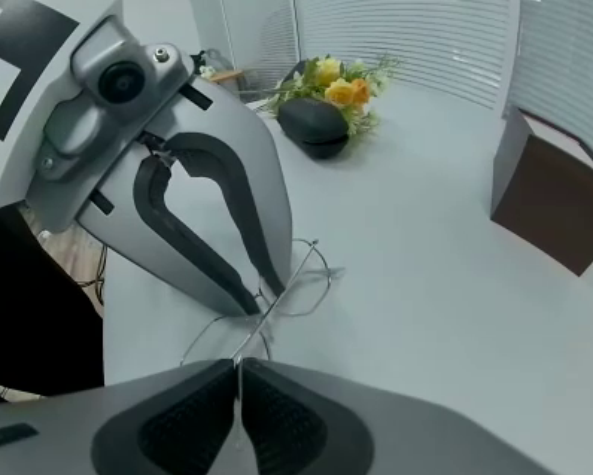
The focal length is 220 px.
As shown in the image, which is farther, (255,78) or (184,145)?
(255,78)

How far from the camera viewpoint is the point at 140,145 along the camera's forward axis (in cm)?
9.5

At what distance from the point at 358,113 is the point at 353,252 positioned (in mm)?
248

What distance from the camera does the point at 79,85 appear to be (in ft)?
0.209

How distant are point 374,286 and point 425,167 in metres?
0.219

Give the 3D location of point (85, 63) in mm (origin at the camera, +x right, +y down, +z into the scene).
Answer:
(-82, -78, 55)

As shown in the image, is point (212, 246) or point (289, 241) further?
point (212, 246)

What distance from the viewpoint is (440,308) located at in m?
0.154

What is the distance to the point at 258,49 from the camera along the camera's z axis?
4.876ft

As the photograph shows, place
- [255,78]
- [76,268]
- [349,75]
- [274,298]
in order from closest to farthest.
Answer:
[274,298]
[349,75]
[76,268]
[255,78]

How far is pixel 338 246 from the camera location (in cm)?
19.7

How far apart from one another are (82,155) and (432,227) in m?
0.275

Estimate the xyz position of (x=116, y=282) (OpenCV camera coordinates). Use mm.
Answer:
(-163, 41, 162)

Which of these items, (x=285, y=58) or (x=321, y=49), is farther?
(x=285, y=58)

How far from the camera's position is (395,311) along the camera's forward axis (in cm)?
15.3

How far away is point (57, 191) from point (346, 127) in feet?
1.013

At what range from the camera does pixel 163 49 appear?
85 millimetres

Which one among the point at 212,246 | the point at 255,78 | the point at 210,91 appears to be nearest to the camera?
the point at 210,91

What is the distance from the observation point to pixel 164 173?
10.9cm

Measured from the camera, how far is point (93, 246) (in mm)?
1386

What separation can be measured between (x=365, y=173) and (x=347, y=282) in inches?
6.58

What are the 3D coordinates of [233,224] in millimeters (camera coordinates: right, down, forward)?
(-63, -14, 220)

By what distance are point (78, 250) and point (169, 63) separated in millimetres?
2201
